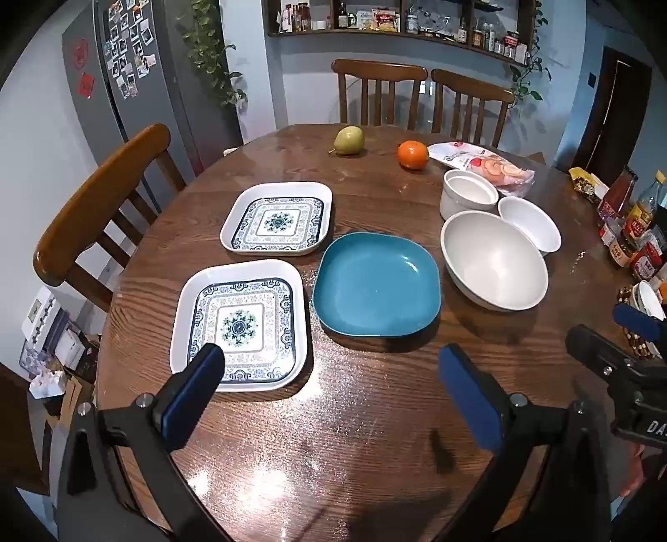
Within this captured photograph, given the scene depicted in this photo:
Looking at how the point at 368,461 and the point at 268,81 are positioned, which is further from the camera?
the point at 268,81

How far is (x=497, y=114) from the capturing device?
3.302ft

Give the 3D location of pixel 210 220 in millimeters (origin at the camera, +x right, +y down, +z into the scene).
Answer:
(-186, -78, 344)

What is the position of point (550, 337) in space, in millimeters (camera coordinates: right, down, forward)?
(279, 83, 237)

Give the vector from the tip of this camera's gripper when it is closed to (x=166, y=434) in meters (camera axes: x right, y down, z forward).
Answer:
(-0.051, 0.015, -0.076)

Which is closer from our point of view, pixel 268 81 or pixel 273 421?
pixel 273 421

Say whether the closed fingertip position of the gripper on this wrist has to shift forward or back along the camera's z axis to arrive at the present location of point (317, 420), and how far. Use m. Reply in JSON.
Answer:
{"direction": "forward", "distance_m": 0.067}

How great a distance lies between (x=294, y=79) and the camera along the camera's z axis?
1140 mm

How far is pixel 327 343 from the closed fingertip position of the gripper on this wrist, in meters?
0.116

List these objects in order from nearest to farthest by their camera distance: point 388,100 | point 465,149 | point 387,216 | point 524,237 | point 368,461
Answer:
point 368,461, point 524,237, point 387,216, point 465,149, point 388,100

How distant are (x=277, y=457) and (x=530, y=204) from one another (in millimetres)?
474

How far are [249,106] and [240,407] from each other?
146.9 cm

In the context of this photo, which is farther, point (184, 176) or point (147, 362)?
point (184, 176)

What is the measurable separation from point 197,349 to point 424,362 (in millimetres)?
226

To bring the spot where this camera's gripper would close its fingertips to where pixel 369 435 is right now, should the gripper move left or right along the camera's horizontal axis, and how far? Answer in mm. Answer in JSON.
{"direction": "right", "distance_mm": 30}

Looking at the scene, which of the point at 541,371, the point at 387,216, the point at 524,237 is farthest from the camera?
the point at 387,216

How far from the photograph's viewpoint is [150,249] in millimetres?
310

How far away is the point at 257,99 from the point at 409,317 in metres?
1.404

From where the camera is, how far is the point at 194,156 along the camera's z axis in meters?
1.023

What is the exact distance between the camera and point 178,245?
1.035 feet

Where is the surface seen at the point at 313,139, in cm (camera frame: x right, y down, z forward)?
(-4.7, -28.5, 49.5)

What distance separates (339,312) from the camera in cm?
25.7

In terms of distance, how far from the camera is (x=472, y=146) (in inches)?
18.42

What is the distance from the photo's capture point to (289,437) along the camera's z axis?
0.187 m

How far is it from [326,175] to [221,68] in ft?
3.685

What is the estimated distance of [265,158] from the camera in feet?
1.470

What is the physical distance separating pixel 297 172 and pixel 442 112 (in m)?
1.104
